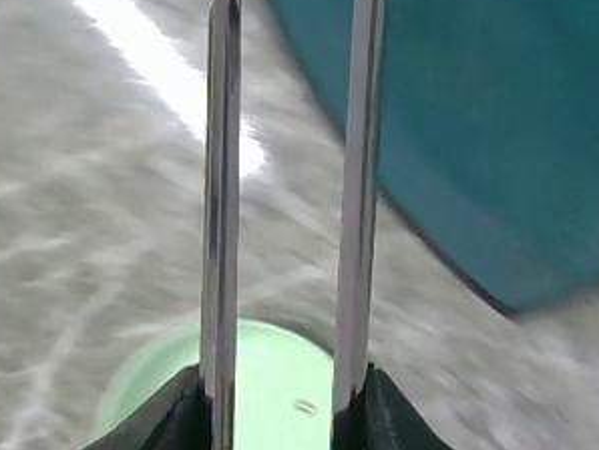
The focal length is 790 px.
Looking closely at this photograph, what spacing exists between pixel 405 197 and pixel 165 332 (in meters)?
0.127

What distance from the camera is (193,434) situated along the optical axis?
116 millimetres

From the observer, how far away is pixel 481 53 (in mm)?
285

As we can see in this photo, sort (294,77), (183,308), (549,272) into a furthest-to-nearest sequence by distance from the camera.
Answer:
(183,308) > (294,77) > (549,272)

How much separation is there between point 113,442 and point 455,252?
0.207 metres

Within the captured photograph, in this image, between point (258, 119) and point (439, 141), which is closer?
point (439, 141)

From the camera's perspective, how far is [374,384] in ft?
0.425

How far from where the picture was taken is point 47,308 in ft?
1.192

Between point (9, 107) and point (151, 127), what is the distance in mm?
68

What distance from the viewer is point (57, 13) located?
0.338 meters

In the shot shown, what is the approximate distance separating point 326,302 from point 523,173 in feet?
0.316

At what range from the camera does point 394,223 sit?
0.317 m

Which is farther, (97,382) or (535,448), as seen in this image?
(97,382)

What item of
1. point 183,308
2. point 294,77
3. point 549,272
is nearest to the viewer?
point 549,272

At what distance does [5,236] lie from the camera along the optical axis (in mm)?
362

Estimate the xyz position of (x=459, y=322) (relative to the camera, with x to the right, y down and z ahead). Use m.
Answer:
(0.065, 0.040, 0.317)

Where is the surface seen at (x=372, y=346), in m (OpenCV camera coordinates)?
(0.031, 0.051, 0.327)

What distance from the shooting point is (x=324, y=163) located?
320 mm

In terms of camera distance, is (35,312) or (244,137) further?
(35,312)

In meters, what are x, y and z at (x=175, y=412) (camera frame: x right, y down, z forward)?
(-0.018, 0.028, 0.116)

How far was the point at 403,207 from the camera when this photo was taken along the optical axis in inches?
11.63

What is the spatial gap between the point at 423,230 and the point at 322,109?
6.4 centimetres

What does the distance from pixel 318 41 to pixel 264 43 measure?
33 millimetres
